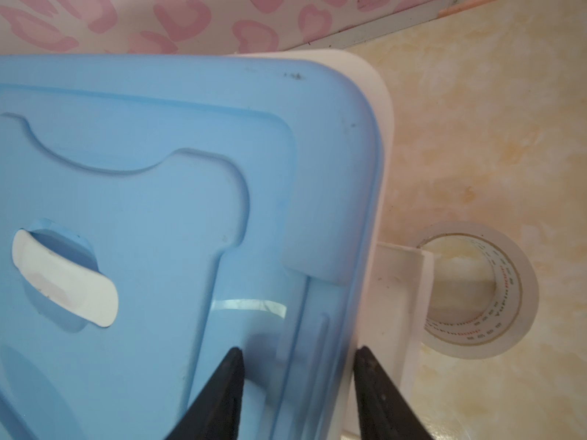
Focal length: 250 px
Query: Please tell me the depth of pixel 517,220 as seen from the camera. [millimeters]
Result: approx. 213 mm
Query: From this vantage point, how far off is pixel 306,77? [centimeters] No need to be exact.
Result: approx. 9 cm
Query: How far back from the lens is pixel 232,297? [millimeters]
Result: approx. 104 mm
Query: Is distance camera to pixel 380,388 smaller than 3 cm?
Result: no
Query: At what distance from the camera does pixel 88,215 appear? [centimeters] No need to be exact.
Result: approx. 14 cm
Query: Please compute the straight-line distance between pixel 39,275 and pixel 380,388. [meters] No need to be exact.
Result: approx. 0.20 m
